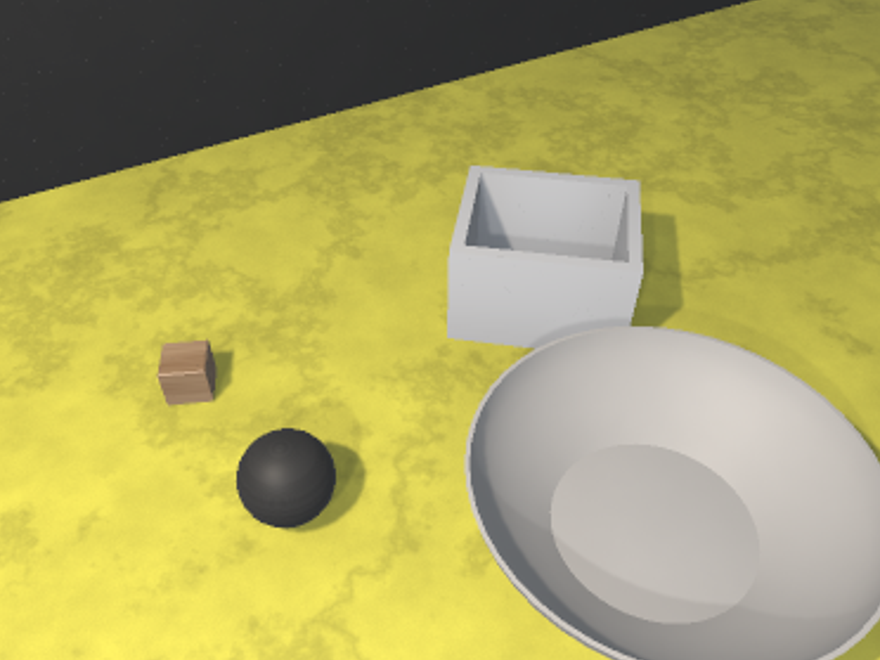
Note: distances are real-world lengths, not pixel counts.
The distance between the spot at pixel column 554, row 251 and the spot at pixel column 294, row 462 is 27.2 cm.
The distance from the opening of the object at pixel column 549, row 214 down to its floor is 6.5 cm.
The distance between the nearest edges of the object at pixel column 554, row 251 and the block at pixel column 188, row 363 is 15.2 cm.
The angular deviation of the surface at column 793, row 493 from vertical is 50°.
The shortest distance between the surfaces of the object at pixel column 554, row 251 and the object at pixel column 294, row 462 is 13.2 cm.
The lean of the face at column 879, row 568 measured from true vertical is 23°.
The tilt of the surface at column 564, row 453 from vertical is 55°.
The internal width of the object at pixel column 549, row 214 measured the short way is 8.3 cm.
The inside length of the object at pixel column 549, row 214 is 9.9 cm.
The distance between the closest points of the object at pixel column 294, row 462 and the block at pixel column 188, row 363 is 6.9 cm.
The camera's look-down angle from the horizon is 44°.
